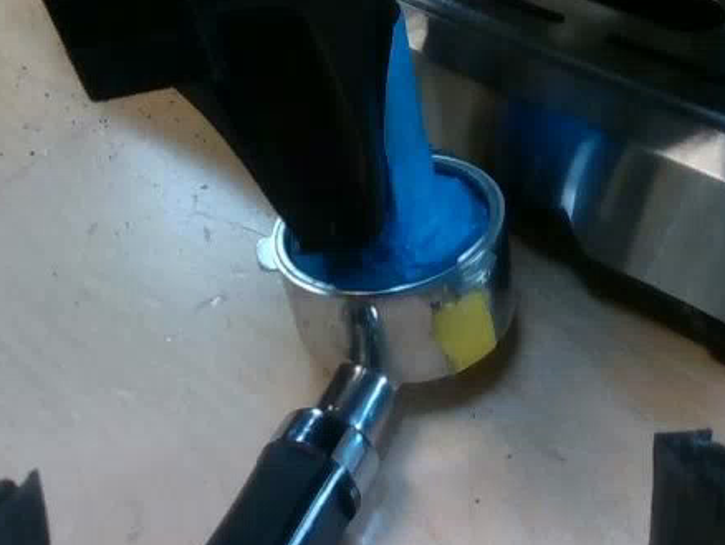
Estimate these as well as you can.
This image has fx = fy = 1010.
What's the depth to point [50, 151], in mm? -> It's 344 millimetres away.
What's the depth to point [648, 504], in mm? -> It's 241 millimetres away.
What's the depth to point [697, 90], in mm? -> It's 256 millimetres away.
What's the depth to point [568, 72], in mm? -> It's 266 millimetres away.
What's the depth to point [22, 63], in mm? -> It's 381 millimetres away.
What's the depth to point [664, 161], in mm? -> It's 248 millimetres away.
